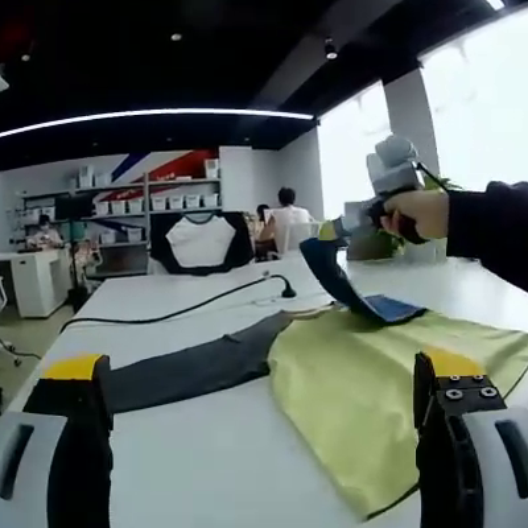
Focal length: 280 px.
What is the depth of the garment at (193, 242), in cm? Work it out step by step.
True span ≈ 28.4 cm
Endpoints: (169, 242), (230, 242)
Span in pixels = 230 - 169 = 61 px
Depth = focal length × true span / span in pixels = 280 × 28.4 / 61 = 130.4 cm
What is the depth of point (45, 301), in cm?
244.8
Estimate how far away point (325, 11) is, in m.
1.847
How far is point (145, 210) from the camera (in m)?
4.846
